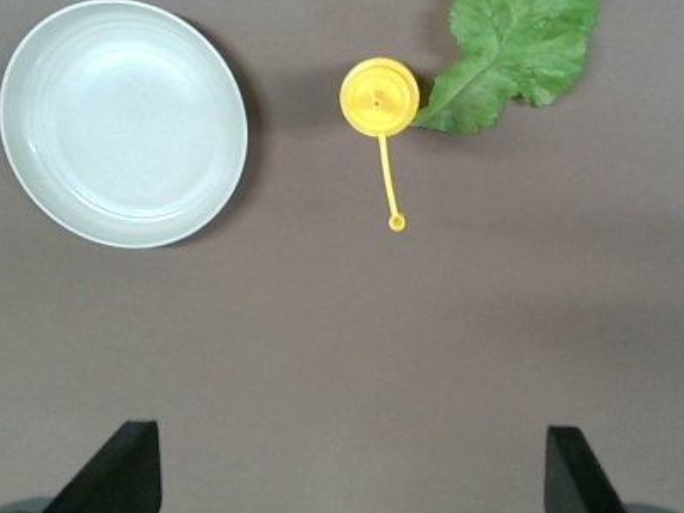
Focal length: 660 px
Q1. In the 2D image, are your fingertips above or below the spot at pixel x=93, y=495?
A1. Above.

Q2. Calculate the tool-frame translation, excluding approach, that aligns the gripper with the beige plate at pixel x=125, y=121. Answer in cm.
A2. 21.2 cm left and 8.0 cm up.

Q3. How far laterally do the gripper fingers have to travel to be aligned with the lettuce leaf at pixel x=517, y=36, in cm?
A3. 10.5 cm right.

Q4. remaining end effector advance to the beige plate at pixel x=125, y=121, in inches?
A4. 15.3 in.

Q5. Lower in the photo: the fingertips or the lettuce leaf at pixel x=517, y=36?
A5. The fingertips.

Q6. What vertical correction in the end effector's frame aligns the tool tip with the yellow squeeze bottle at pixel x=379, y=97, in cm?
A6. 9.3 cm up.

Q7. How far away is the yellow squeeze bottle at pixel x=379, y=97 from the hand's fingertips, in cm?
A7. 25.1 cm.

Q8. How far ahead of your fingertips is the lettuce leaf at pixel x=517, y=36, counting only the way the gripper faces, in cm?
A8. 36.9 cm.

